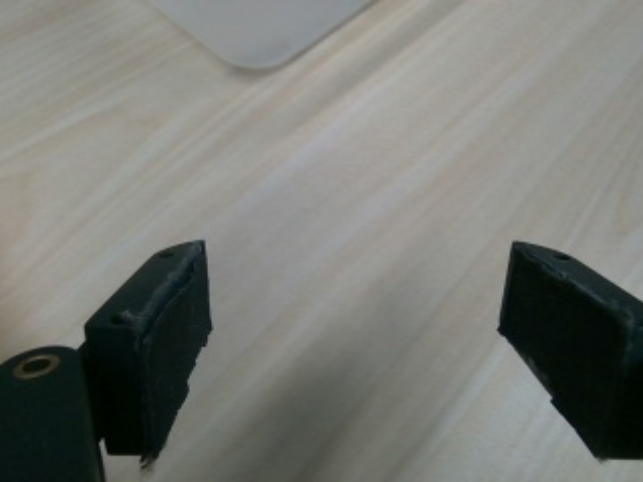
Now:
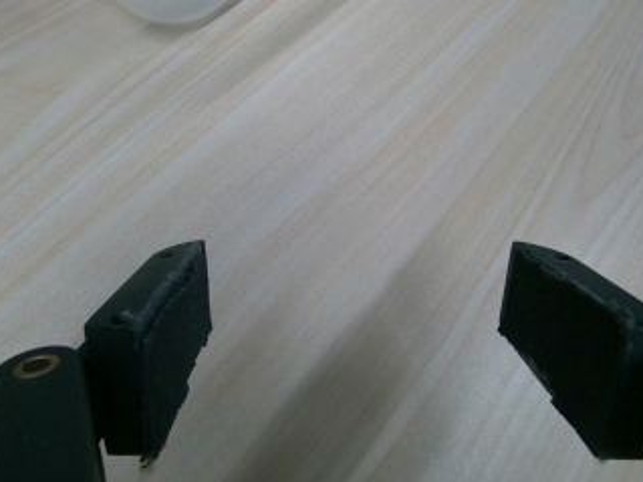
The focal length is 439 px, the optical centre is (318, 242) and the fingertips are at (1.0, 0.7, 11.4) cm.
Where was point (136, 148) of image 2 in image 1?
[223, 173]
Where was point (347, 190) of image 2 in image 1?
[404, 216]
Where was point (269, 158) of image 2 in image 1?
[336, 185]
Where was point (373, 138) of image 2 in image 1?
[427, 170]
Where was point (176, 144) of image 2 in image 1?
[256, 170]
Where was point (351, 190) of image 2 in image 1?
[407, 216]
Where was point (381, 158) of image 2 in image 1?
[434, 188]
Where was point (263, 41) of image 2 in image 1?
[331, 83]
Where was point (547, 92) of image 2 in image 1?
[586, 133]
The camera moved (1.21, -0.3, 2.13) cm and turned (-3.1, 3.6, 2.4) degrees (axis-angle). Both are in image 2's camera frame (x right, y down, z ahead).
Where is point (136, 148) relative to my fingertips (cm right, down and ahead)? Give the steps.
Match in image 1: (223, 173)
Lens distortion: small
Without the rotation = (223, 173) rotated by (3.1, -3.6, -2.4) degrees = (189, 152)
Disparity in x = 189 − 136 = 53 px
Pixels from centre = 189 − 318 = -129 px
Depth = (focal length × move right − pixels from centre × move ahead) / disparity = (439 × 1.21 − (-129) × 2.13) / 53 = (531.19 − (-274.77)) / 53 = 805.96 / 53 = 15.2 cm
Right of the camera = (x − centre x) × depth / focal length = (136 − 318) × 15.2 / 439 = -6.3 cm
Down from the camera = (y − centre y) × depth / focal length = (148 − 242) × 15.2 / 439 = -3.3 cm
From the fingertips = (right, down, depth) − fingertips = (-6.3, -3.3, 15.2) − (1.0, 0.7, 11.4) = (-7.3, -4.0, 3.8) cm
If I closed now, would that point be between the fingertips? no
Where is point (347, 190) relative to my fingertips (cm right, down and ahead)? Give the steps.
Match in image 1: (404, 216)
Lens distortion: small
Without the rotation = (404, 216) rotated by (3.1, -3.6, -2.4) degrees = (374, 189)
Disparity in x = 374 − 347 = 27 px
Pixels from centre = 374 − 318 = 56 px
Depth = (focal length × move right − pixels from centre × move ahead) / disparity = (439 × 1.21 − 56 × 2.13) / 27 = (531.19 − 119.28) / 27 = 411.91 / 27 = 15.3 cm
Right of the camera = (x − centre x) × depth / focal length = (347 − 318) × 15.3 / 439 = 1.0 cm
Down from the camera = (y − centre y) × depth / focal length = (190 − 242) × 15.3 / 439 = -1.8 cm
From the fingertips = (right, down, depth) − fingertips = (1.0, -1.8, 15.3) − (1.0, 0.7, 11.4) = (0.0, -2.5, 3.9) cm
If I closed now, would that point be between the fingertips? no
